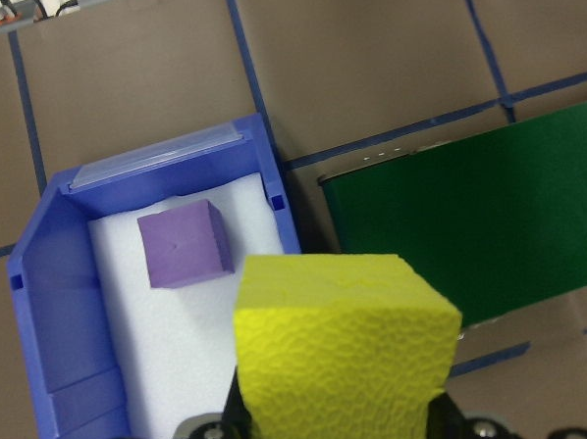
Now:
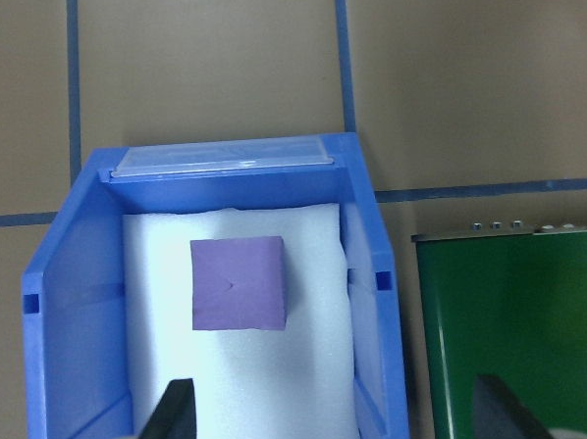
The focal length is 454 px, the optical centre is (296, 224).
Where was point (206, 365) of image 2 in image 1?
[179, 327]
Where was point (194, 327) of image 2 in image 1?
[152, 285]
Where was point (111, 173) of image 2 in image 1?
[69, 186]
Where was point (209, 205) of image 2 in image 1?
[155, 197]
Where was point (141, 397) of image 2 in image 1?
[128, 366]
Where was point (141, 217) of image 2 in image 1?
[103, 219]
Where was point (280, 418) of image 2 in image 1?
hidden
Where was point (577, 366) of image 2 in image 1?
[470, 250]
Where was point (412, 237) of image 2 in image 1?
[317, 180]
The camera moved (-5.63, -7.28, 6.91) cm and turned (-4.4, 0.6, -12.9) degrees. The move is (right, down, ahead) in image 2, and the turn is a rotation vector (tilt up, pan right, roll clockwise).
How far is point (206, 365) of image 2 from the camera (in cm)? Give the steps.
Match in image 1: (179, 327)
Lens distortion: small
Corrected for the turn = (179, 327) rotated by (4.4, -0.6, 12.9) degrees = (159, 263)
Disparity in y = 263 − 365 = -102 px
Pixels from centre = 263 − 224 = 39 px
Depth = (focal length × move down − pixels from centre × move ahead) / disparity = (454 × (-7.28) − 39 × 6.91) / (-102) = (-3305.12 − 269.49) / (-102) = -3574.61 / (-102) = 35.0 cm
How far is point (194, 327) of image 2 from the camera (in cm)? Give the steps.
Match in image 1: (152, 285)
Lens distortion: small
Corrected for the turn = (152, 285) rotated by (4.4, -0.6, 12.9) degrees = (141, 216)
Disparity in y = 216 − 327 = -111 px
Pixels from centre = 216 − 224 = -8 px
Depth = (focal length × move down − pixels from centre × move ahead) / disparity = (454 × (-7.28) − (-8) × 6.91) / (-111) = (-3305.12 − (-55.28)) / (-111) = -3249.84 / (-111) = 29.3 cm
